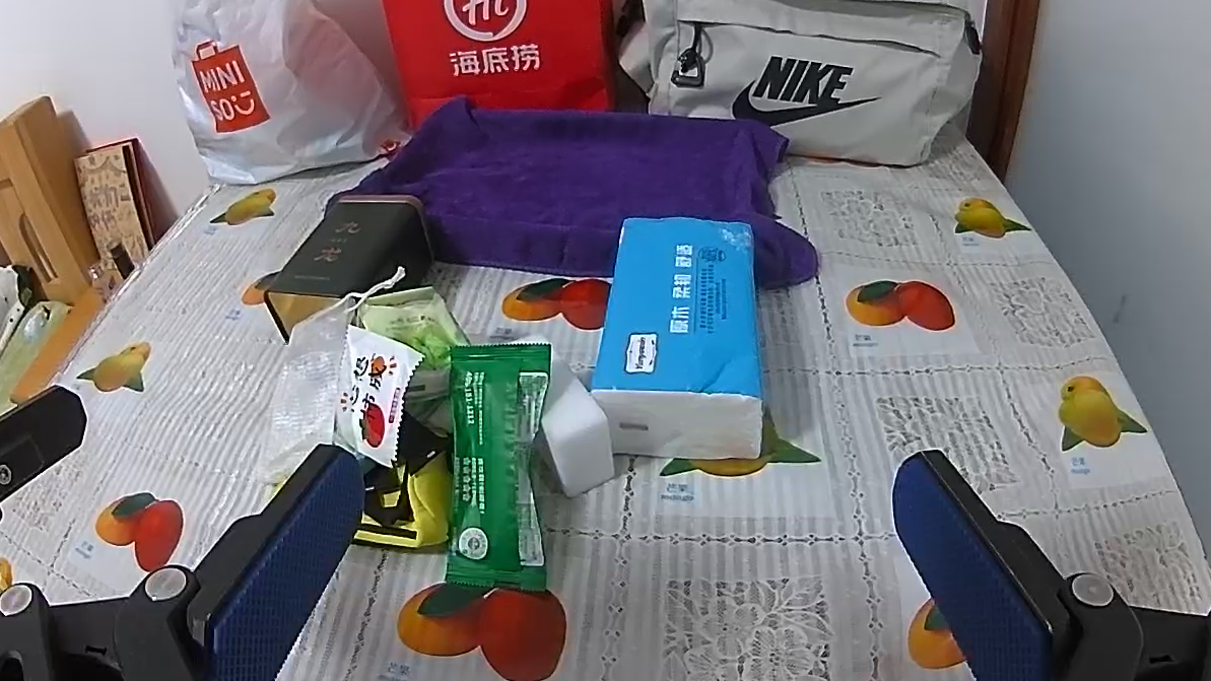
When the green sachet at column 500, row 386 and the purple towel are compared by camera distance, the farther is the purple towel.
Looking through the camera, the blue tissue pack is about 31.9 cm away.
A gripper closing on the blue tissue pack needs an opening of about 8.5 cm.
